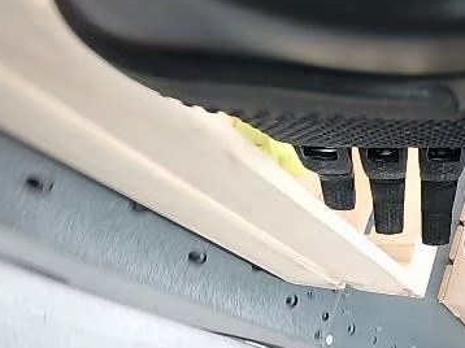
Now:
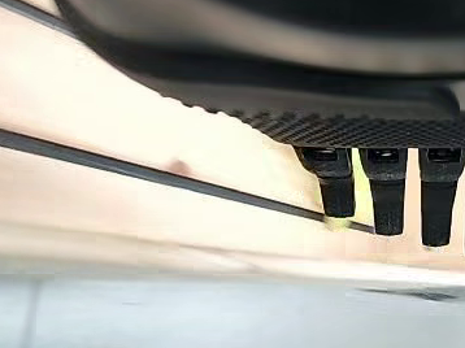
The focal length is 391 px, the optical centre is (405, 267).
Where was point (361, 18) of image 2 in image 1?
on the gripper
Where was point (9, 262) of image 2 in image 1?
out of view
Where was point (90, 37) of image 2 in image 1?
on the gripper
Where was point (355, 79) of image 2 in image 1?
on the gripper
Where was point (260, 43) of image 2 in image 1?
on the gripper
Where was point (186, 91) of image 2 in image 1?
on the gripper
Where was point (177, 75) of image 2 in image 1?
on the gripper
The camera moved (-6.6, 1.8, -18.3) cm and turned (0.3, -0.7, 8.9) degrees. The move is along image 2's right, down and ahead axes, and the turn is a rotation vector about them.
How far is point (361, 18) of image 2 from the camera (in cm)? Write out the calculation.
In image 1: it moves with the camera, so can't triangulate
Depth by eye ≈ 4.3 cm
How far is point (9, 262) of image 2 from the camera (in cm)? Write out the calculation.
In image 1: out of view, so can't triangulate
Depth by eye ≈ 15.1 cm
